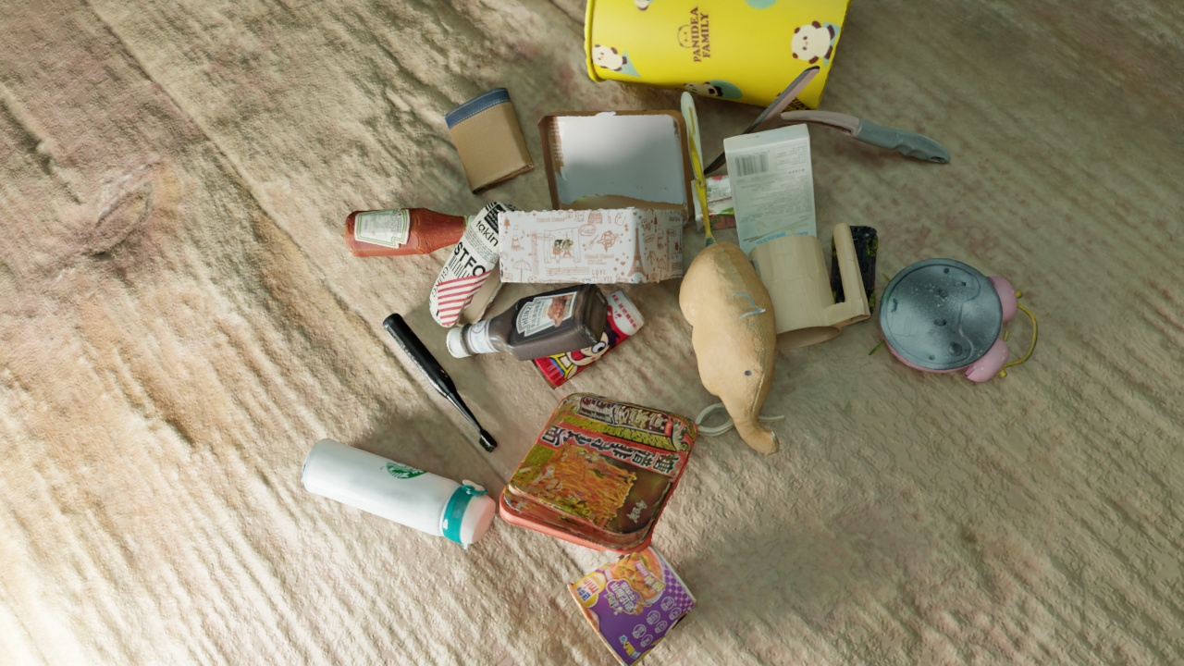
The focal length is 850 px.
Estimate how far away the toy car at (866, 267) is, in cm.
92.5
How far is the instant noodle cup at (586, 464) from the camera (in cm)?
88.9
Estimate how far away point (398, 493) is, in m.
0.940
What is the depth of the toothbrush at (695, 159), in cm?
93.6
